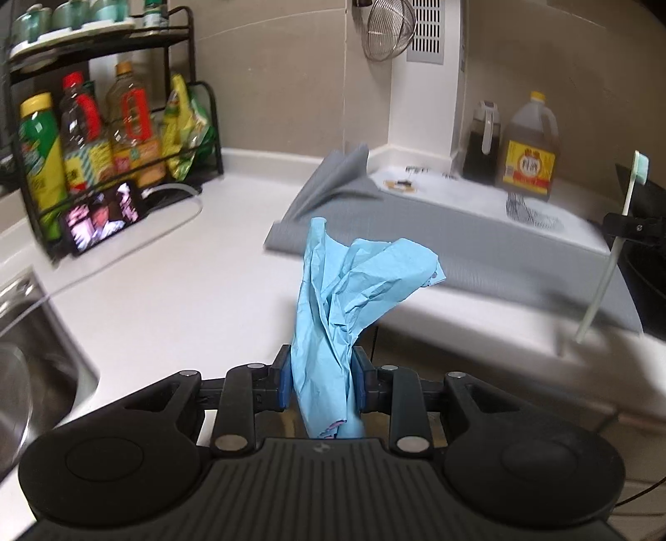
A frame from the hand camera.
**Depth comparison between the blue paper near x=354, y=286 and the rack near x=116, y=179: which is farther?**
the rack

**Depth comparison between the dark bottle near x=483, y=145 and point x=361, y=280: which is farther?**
the dark bottle near x=483, y=145

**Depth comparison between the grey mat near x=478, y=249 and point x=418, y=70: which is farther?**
point x=418, y=70

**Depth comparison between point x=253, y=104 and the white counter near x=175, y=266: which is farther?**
point x=253, y=104

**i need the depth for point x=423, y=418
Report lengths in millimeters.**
70 millimeters

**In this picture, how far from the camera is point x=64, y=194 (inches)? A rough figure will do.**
14 inches

